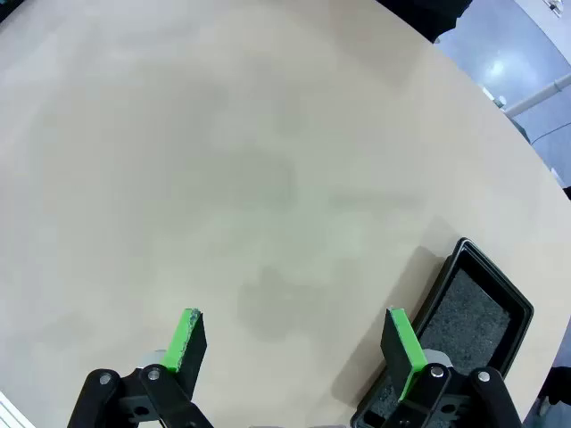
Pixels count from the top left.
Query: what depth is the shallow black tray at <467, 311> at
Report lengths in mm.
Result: The camera is 259 mm from the shallow black tray at <467, 311>.
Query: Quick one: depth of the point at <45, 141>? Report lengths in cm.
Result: The point at <45, 141> sits about 23.0 cm away.
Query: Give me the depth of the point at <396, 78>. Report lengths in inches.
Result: Approximately 11.7 in.
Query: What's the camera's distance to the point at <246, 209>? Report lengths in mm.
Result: About 253 mm.
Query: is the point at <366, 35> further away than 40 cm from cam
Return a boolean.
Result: false
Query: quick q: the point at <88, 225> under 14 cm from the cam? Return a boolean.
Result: false
